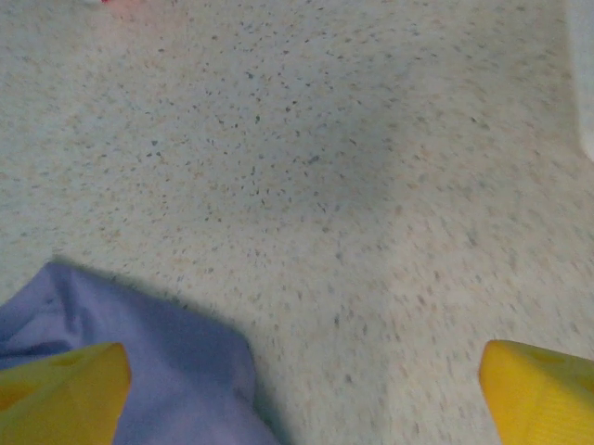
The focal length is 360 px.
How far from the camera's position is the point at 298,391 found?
200 mm

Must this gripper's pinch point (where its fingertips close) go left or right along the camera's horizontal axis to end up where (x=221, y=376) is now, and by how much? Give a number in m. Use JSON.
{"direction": "left", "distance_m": 0.040}

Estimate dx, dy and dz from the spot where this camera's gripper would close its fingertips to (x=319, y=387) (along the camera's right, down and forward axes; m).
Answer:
(0.010, 0.054, 0.106)

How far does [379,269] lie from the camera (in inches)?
8.09

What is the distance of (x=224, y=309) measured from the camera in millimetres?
215

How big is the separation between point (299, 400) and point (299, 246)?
8.6 centimetres

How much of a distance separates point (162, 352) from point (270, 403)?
0.216 feet

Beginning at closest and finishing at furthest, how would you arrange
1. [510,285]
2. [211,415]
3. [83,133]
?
[211,415], [510,285], [83,133]

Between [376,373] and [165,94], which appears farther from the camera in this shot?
[165,94]

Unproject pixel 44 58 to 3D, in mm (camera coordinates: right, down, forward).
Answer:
(-191, -126, 270)

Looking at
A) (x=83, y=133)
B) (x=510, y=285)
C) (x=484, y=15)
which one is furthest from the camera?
(x=83, y=133)

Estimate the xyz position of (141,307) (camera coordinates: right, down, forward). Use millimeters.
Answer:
(-91, 47, 209)

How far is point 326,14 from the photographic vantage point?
24.0 cm

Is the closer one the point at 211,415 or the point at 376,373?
the point at 211,415

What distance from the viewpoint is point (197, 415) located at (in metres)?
0.167

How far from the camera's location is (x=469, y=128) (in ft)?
0.695

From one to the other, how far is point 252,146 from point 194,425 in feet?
0.520

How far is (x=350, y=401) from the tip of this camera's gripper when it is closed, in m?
0.122

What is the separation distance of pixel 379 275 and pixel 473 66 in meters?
0.140

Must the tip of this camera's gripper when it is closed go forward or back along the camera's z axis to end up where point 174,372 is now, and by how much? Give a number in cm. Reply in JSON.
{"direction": "forward", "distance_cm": 8.5}

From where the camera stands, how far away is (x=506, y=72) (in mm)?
214

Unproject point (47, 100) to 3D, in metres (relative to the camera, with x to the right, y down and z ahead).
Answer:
(-0.183, -0.092, 0.263)

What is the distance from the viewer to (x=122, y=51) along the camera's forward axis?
26.0cm

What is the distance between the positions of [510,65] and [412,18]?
0.067 m

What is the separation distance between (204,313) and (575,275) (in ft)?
0.675

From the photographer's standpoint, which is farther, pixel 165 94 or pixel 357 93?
pixel 165 94

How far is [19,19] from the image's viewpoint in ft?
0.920
